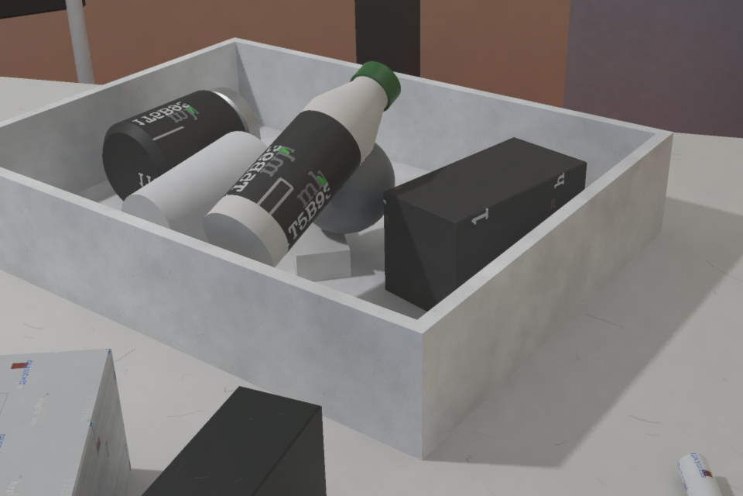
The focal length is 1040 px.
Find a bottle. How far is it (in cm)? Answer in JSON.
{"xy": [303, 168], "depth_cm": 58.3}
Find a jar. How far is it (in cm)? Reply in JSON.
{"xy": [171, 136], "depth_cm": 73.4}
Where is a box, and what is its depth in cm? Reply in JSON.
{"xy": [470, 215], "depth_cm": 59.5}
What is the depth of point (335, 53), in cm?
380.1
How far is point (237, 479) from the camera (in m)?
0.401
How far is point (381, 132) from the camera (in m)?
0.836
